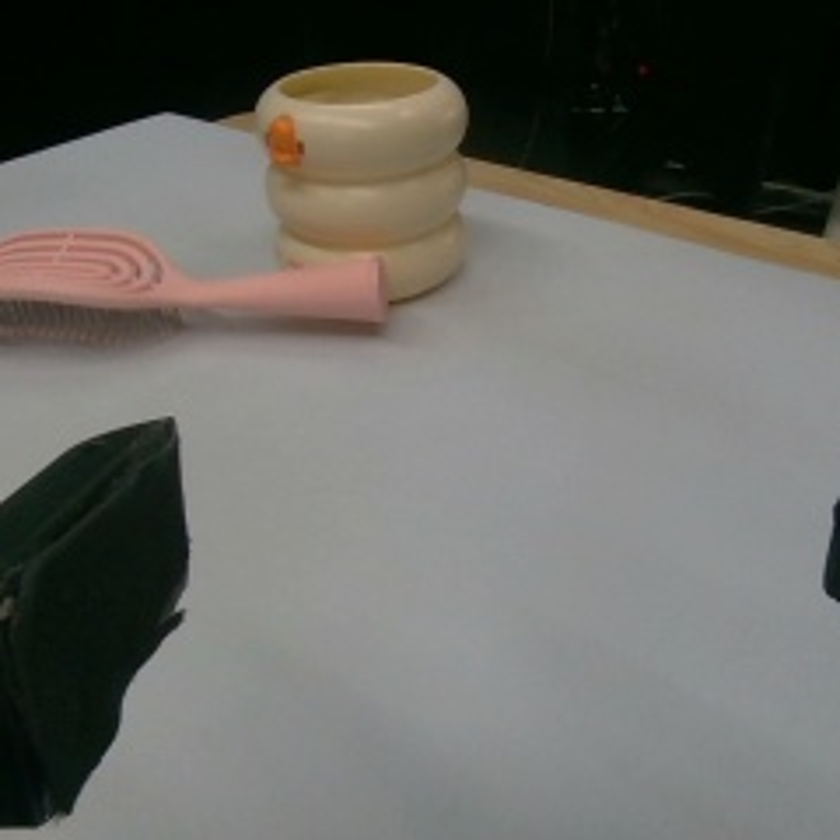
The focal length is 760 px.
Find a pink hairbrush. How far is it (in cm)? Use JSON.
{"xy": [124, 278], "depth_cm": 36.1}
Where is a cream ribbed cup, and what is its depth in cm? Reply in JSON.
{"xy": [365, 169], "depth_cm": 33.9}
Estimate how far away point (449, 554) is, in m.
0.25
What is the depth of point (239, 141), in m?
0.61
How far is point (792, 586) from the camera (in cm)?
23.7
